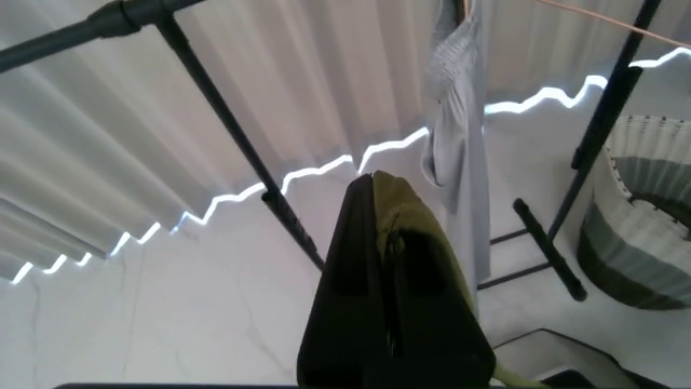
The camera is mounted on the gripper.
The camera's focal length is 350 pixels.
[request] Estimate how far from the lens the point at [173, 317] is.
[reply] 1.435 m.
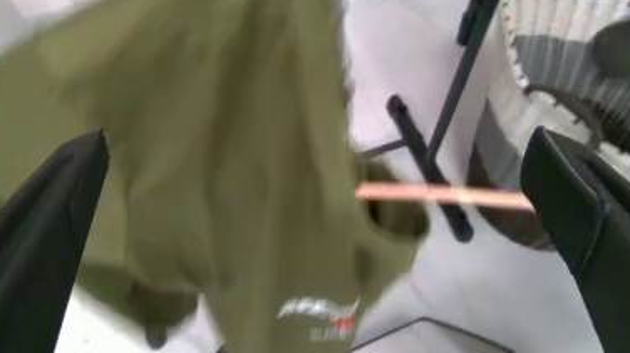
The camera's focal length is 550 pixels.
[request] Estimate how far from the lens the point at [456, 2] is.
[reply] 1.587 m.
